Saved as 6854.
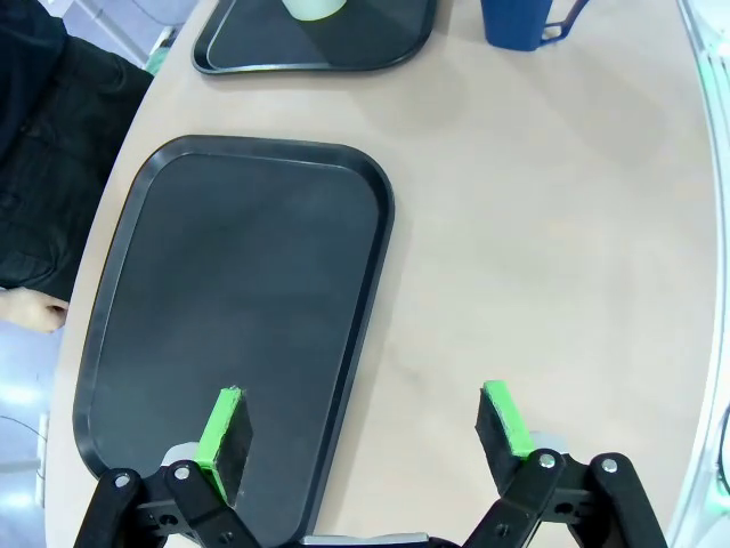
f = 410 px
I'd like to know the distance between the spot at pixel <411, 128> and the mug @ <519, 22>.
136 mm
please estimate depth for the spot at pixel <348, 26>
362 mm
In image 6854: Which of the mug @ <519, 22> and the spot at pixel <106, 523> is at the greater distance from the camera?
the mug @ <519, 22>
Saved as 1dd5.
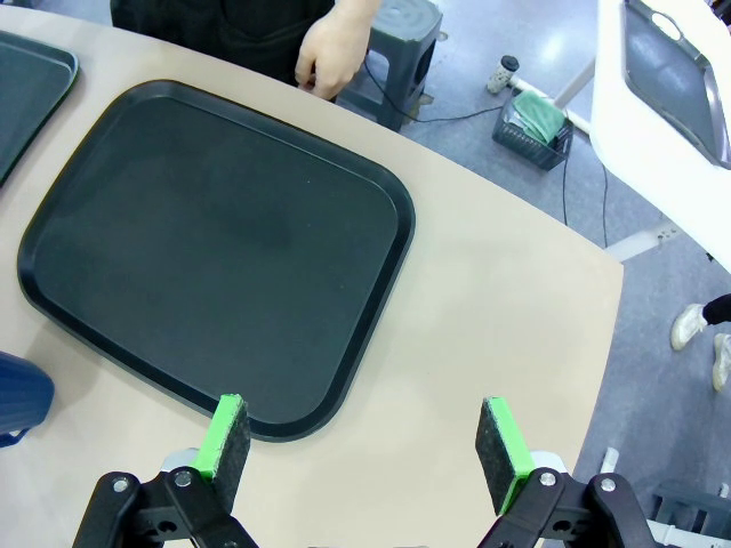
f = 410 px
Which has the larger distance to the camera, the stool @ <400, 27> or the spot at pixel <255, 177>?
the stool @ <400, 27>
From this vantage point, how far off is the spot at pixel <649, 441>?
1299 mm
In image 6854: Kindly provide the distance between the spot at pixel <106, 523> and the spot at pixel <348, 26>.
430 mm
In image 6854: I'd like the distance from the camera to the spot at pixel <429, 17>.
335 mm
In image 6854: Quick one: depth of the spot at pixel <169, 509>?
88 mm
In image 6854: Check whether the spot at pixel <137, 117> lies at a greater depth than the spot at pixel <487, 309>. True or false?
true
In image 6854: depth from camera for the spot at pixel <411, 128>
325 mm
